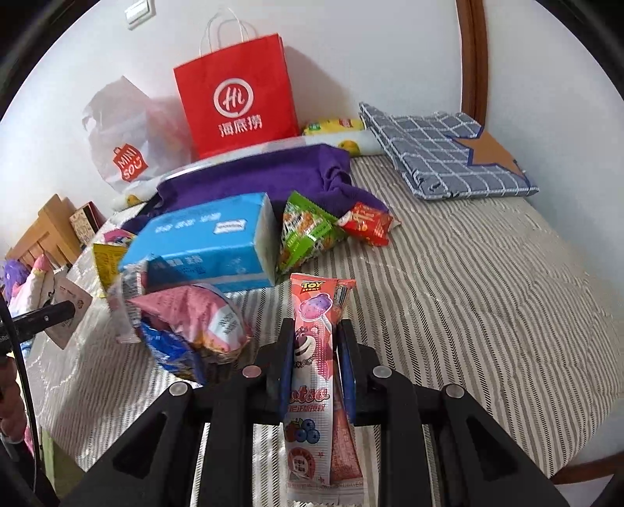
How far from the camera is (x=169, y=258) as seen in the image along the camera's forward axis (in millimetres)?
176

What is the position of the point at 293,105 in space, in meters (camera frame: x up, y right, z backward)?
(0.318, -0.048, -0.398)

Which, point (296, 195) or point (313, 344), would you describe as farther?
point (296, 195)

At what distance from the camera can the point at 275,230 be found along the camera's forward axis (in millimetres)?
239

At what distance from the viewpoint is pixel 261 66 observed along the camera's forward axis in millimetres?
324

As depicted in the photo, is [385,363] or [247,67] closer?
[385,363]

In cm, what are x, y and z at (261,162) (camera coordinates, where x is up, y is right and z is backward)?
(18.9, -10.3, -40.1)

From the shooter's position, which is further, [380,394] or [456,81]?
[456,81]

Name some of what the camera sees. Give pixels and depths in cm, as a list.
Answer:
- green packet [307,230]: 19.2 cm
- folded checked cloth [440,152]: 33.6 cm
- red packet [368,224]: 22.0 cm

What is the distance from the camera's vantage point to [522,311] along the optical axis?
15.3cm

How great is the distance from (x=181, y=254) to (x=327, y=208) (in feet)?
0.506

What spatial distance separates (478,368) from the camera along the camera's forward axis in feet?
0.433

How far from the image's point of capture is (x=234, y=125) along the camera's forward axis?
0.410m

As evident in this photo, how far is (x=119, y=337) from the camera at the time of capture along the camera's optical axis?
154mm

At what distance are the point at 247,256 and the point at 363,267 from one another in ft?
0.338

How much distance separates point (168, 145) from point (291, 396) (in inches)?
21.92

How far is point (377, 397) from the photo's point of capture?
71mm
